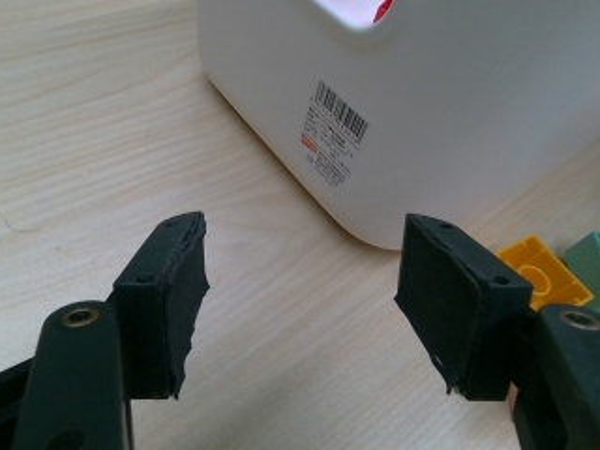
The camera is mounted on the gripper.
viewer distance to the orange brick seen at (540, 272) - 16.7 centimeters
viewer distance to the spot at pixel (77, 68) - 21.4 centimeters
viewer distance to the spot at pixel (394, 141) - 13.0 centimeters
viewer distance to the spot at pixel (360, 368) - 15.2 centimeters
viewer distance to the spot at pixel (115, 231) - 16.3 centimeters
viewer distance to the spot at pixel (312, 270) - 17.2 centimeters
